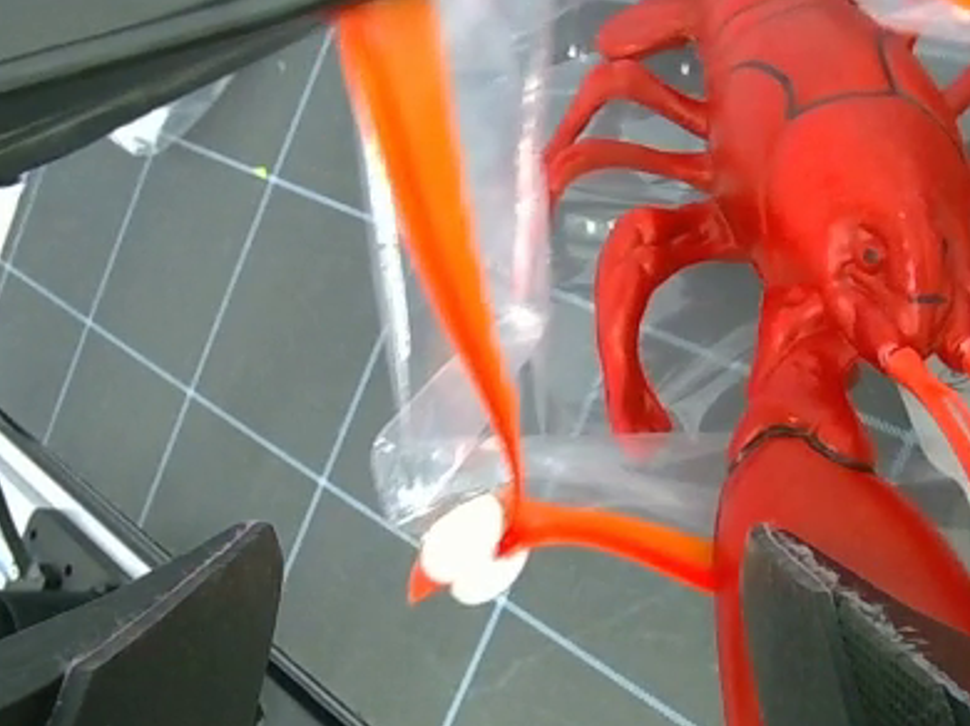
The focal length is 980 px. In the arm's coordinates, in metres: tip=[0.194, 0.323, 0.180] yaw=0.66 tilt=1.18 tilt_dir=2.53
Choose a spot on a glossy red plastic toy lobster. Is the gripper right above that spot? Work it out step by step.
Glossy red plastic toy lobster: at (836, 175)
Where the gripper would land: (844, 603)
Error right in the picture: about 0.039 m
Error up in the picture: about 0.075 m
Picture right, in the arm's axes = (cos(yaw), sin(yaw)) = (cos(0.66), sin(0.66)) = (0.790, 0.613)
Picture up, in the arm's axes = (-sin(yaw), cos(yaw)) = (-0.613, 0.790)
Move = error right * picture right + error up * picture up = 0.039 * (0.790, 0.613) + 0.075 * (-0.613, 0.790) = (-0.015, 0.083) m
New position = tip + move = (0.194, 0.323) + (-0.015, 0.083) = (0.179, 0.406) m
Distance to move = sqrt((-0.015)^2 + 0.083^2) = 0.084 m
Lined up (within 0.02 m)? 0.084 >= 0.02, so no
